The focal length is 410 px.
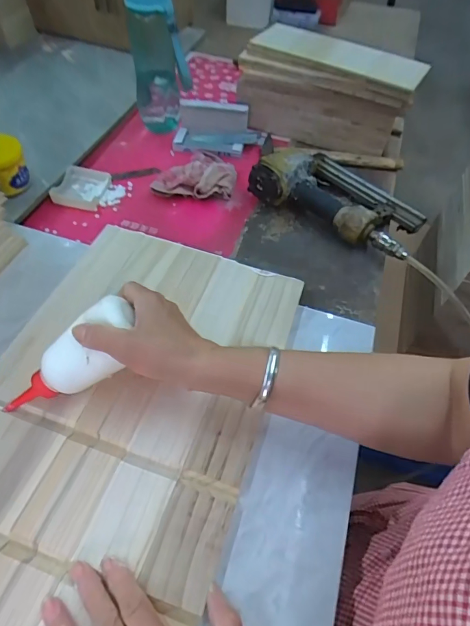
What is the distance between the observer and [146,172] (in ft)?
2.265

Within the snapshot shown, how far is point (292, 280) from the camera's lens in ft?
1.757

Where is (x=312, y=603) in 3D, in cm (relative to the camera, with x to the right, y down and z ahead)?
(6.3, 23.6, 33.1)

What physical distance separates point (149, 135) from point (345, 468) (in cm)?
67.3

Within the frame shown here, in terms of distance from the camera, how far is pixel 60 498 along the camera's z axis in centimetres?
36.2

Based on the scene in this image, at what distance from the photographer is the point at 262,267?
0.563 metres

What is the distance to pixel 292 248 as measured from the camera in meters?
0.587

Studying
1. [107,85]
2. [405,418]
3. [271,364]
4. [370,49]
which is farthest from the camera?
[107,85]

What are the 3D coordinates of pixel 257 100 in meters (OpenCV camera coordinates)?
(0.041, -0.396, 0.758)

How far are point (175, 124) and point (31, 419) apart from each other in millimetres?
615

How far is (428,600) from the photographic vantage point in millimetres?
172

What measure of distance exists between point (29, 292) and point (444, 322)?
0.637 m

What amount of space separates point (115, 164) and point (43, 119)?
0.151 metres

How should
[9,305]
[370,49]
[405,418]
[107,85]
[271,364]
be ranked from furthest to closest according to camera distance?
[107,85] > [370,49] > [9,305] > [271,364] > [405,418]

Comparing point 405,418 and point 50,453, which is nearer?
point 405,418

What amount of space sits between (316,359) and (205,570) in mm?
194

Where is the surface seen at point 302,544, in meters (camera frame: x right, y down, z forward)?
(0.059, 0.202, 0.356)

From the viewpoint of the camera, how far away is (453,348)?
2.304 feet

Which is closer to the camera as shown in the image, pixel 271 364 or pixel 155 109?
pixel 271 364

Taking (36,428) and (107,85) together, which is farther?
(107,85)

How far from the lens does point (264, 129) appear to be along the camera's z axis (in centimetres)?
78.3

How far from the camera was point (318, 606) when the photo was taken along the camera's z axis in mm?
331

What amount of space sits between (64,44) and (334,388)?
1.032 m
